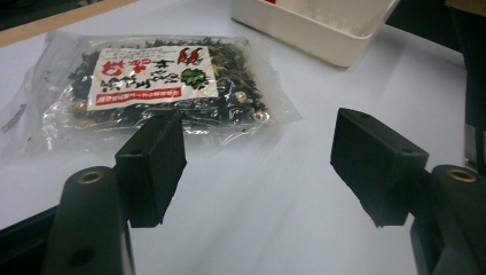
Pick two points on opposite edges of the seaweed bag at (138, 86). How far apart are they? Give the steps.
Real size ≈ 26.8 cm
Edge pixels: (18, 92), (277, 81)
Size in the image = √((277 − 18)² + (92 − 81)²) = 259 px
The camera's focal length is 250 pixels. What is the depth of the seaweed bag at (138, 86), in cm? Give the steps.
Depth = focal length × real size ÷ size in the image = 250 × 26.8 ÷ 259 = 25.9 cm
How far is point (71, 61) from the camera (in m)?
0.27
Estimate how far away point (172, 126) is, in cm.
9.6
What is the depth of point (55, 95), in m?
0.23
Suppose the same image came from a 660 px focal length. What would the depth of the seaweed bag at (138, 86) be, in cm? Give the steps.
Depth = focal length × real size ÷ size in the image = 660 × 26.8 ÷ 259 = 68.3 cm
